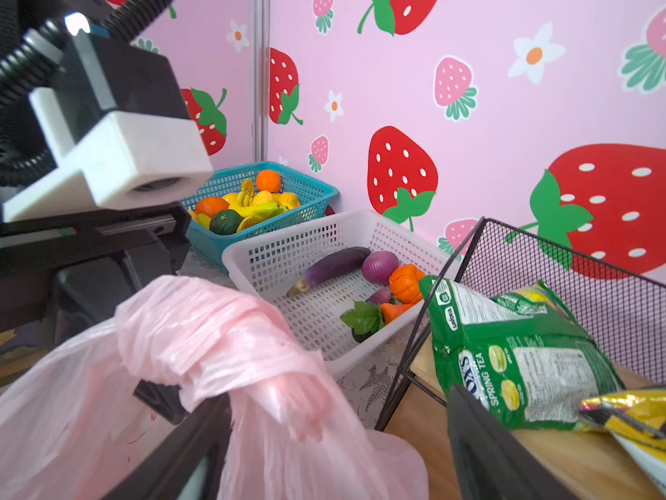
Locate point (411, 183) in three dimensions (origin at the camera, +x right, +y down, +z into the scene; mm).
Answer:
(158, -125, 554)

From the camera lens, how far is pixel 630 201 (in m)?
0.34

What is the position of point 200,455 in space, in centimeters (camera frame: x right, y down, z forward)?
(-3.6, 5.2, 7.8)

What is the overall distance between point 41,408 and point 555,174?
20.69 inches

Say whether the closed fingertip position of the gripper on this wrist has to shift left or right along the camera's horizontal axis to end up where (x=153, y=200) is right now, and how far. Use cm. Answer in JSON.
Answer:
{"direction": "left", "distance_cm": 7.0}

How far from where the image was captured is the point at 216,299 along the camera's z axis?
0.10 metres

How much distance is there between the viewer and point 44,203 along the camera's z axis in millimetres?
113

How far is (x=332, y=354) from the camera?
1.409 feet

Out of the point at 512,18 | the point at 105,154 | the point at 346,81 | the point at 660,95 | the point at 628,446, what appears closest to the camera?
the point at 105,154

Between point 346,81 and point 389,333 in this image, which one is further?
point 346,81

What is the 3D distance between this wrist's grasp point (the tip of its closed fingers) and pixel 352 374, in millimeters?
343

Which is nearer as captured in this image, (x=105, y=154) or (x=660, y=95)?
(x=105, y=154)

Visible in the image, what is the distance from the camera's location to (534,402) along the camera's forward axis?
0.19m

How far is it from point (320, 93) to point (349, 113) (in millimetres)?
107

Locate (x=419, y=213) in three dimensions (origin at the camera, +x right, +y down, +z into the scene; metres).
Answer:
(0.174, -0.070, 0.556)

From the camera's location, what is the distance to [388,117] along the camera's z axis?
0.55 m

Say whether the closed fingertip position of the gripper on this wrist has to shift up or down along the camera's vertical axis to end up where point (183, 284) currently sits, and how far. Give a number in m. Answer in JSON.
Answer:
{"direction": "up", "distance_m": 0.036}

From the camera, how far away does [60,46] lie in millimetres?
104

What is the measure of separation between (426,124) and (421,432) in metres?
0.46

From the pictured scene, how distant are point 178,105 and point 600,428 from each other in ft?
1.05

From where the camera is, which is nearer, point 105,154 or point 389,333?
point 105,154

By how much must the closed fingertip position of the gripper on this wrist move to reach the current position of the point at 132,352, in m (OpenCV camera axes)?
(-0.070, -0.015, 0.003)

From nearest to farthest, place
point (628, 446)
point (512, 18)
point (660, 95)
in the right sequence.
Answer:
point (628, 446) < point (660, 95) < point (512, 18)

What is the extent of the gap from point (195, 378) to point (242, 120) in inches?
33.41

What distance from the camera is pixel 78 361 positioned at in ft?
0.35

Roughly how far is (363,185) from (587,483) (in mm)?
548

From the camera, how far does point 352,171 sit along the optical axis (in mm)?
656
